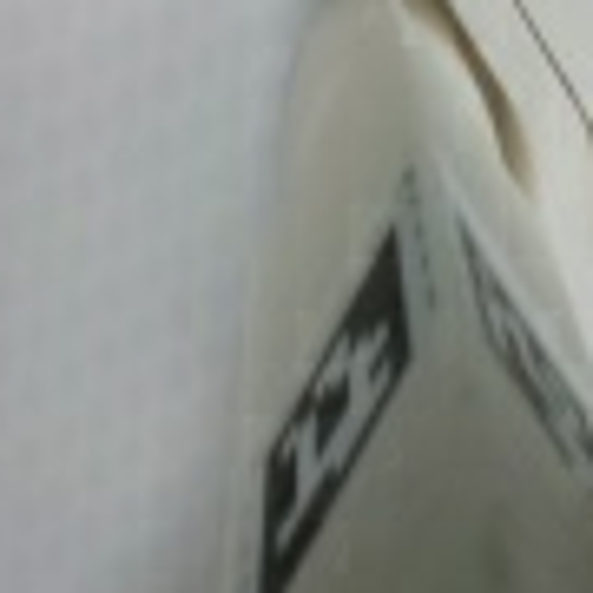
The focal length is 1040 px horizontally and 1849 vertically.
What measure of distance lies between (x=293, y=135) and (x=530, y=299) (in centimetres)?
7.0

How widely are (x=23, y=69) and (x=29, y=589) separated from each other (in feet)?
0.18

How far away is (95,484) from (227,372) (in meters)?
0.03

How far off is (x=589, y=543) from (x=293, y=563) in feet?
0.09

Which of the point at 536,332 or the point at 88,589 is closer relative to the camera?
the point at 536,332

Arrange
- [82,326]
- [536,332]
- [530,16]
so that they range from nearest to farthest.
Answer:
1. [536,332]
2. [530,16]
3. [82,326]

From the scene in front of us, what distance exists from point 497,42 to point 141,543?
0.280ft

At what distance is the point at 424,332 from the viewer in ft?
0.29

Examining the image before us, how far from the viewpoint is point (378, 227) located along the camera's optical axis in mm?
111

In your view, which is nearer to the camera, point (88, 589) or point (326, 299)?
point (326, 299)

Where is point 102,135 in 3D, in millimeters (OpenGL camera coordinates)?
(-32, 15, -179)

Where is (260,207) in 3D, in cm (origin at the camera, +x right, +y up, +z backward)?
(-0.6, 0.9, -18.2)

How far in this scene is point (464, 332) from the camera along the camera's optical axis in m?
0.09

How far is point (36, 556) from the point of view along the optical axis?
194mm

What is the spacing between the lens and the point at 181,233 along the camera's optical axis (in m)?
0.18

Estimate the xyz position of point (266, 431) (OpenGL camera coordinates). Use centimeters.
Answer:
(-0.3, -0.8, -11.6)

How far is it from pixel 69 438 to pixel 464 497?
0.13 m

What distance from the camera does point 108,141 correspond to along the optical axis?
0.18 meters

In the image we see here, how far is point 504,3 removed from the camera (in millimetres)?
149

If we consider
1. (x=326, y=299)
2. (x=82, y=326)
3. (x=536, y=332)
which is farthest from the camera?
(x=82, y=326)

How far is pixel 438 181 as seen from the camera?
4.25 inches

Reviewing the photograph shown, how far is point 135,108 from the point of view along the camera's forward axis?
0.18 meters

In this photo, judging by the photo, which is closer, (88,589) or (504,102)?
(504,102)
